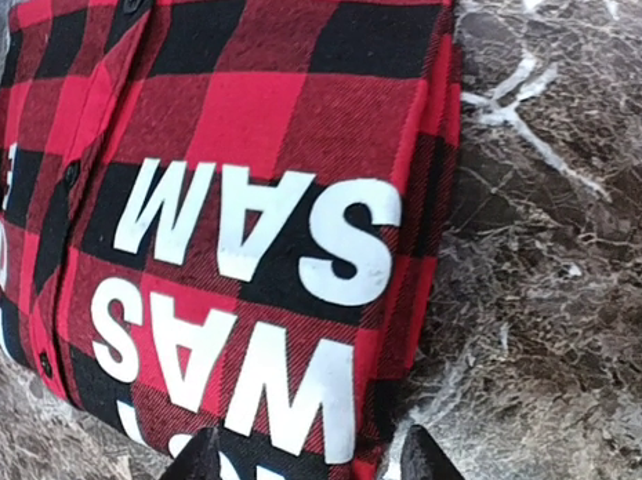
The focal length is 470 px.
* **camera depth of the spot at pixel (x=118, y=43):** 7.3 inches
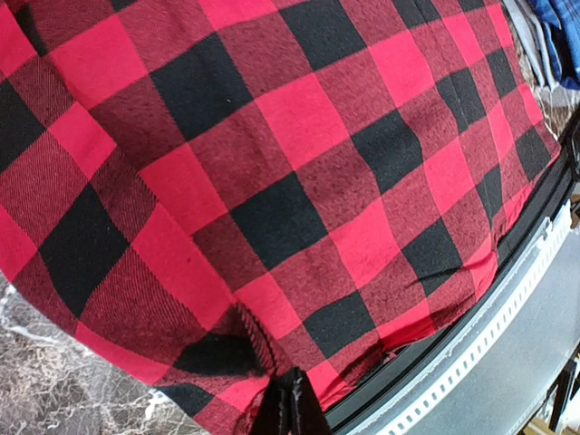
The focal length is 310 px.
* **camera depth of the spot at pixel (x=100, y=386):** 5.9 inches
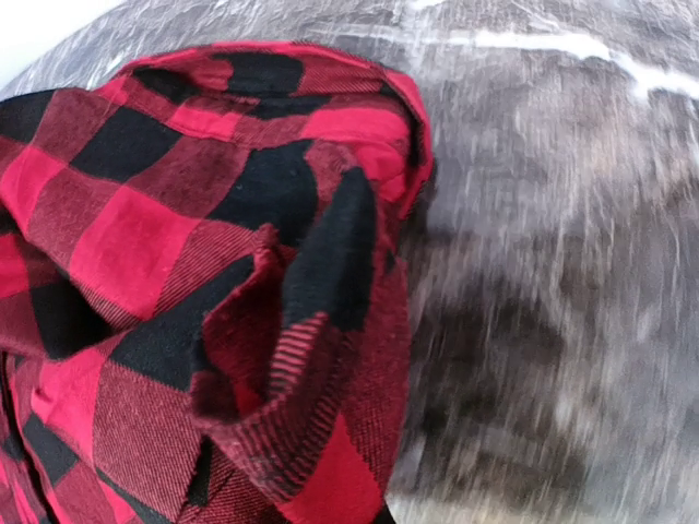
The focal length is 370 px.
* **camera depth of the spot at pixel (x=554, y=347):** 3.9 inches
